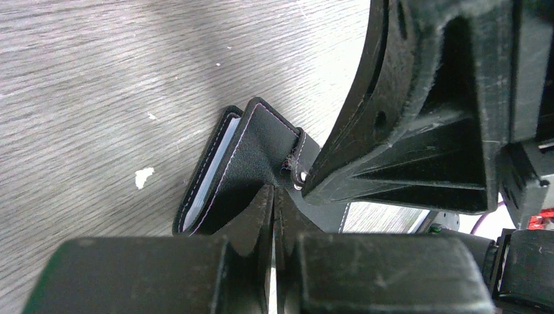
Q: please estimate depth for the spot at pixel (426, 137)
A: about 9.3 centimetres
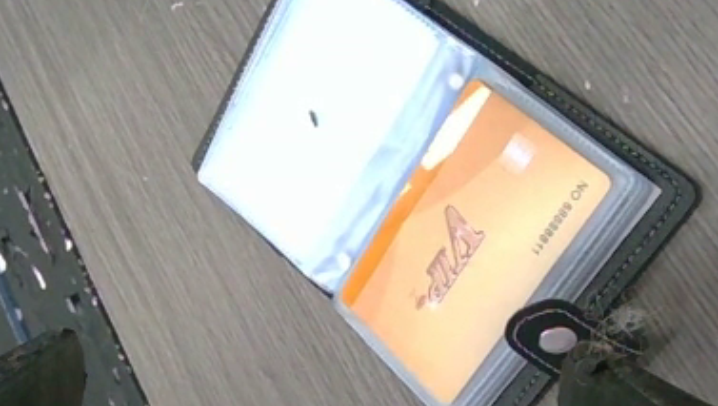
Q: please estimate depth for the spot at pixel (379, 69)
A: about 26.7 centimetres
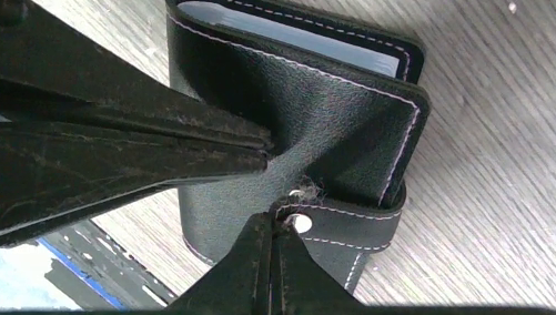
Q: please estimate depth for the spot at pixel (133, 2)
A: about 15.6 centimetres
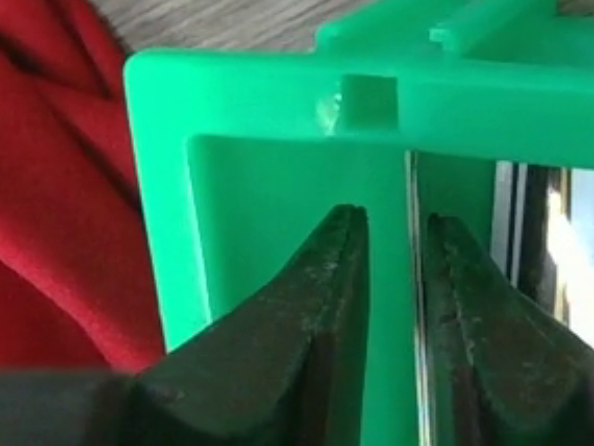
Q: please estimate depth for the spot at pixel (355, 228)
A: about 13.4 centimetres
